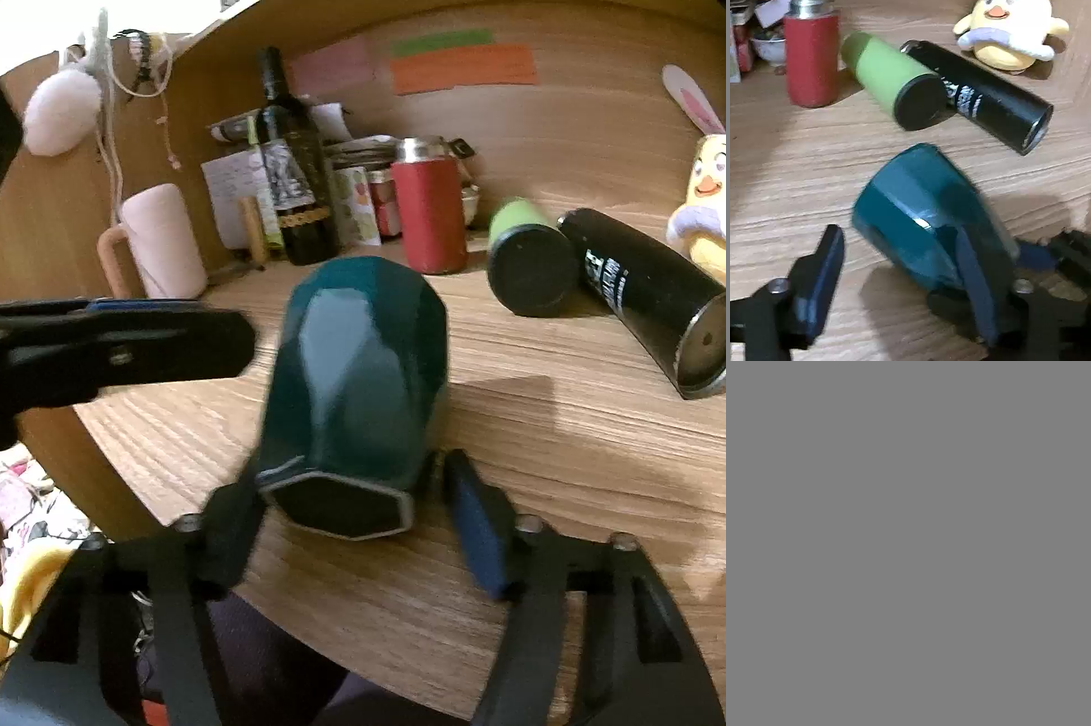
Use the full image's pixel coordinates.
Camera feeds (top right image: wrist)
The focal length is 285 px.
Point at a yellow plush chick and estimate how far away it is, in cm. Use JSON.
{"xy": [1009, 26], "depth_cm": 40.5}
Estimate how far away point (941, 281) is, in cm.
13.7
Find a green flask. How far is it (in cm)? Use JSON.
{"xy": [892, 82], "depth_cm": 27.6}
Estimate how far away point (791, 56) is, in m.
0.276
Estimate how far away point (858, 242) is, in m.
0.195
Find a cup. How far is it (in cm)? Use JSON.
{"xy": [925, 221], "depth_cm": 14.2}
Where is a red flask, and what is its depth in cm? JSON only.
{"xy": [811, 68], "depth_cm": 28.3}
